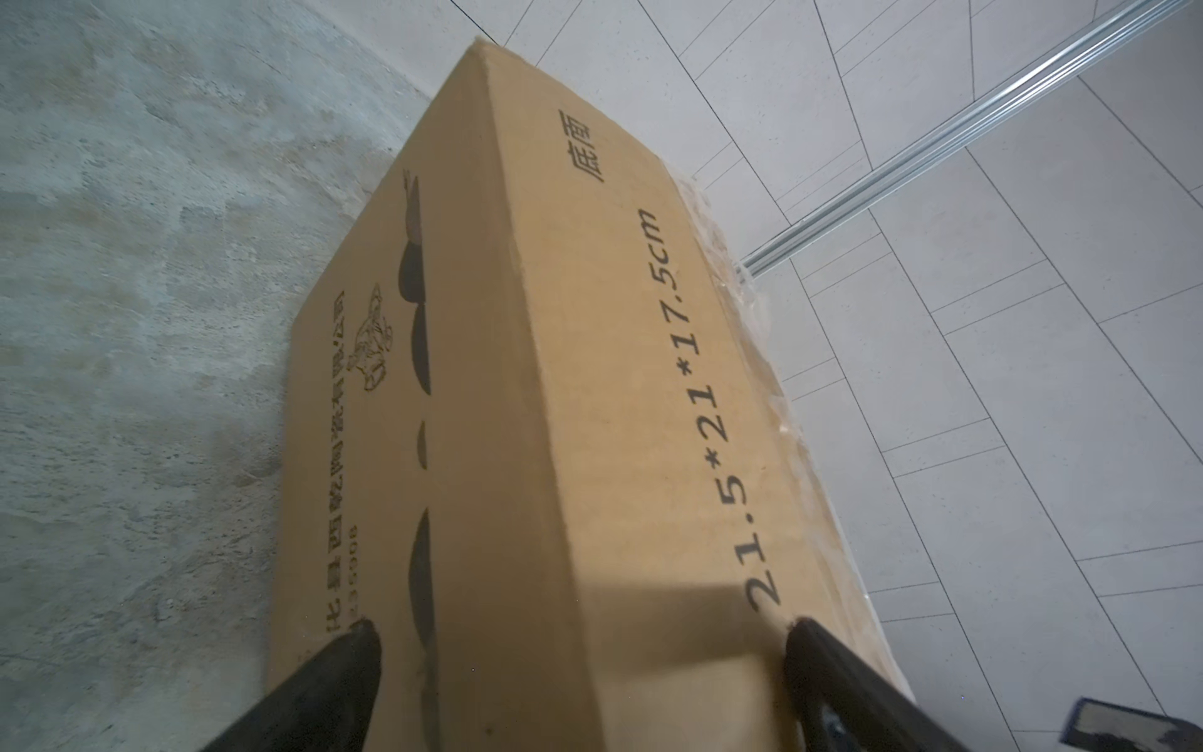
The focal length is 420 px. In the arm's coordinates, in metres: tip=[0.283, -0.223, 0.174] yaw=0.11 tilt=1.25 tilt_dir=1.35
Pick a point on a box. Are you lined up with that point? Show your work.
Box: pixel (553, 494)
Going straight down, the gripper lands at: (578, 644)
Offset right in the picture: about -0.028 m
Offset up in the picture: about 0.016 m
Picture right, in the arm's axes = (cos(yaw), sin(yaw)) = (cos(0.11), sin(0.11)) = (0.994, 0.110)
Picture up, in the arm's axes = (-sin(yaw), cos(yaw)) = (-0.110, 0.994)
Move = offset right * picture right + offset up * picture up = -0.028 * (0.994, 0.110) + 0.016 * (-0.110, 0.994) = (-0.030, 0.013) m
Goal = tip + move = (0.283, -0.223) + (-0.030, 0.013) = (0.253, -0.210) m
Distance to move = sqrt((-0.030)^2 + 0.013^2) = 0.033 m
Lined up (within 0.02 m)? 0.033 >= 0.02, so no
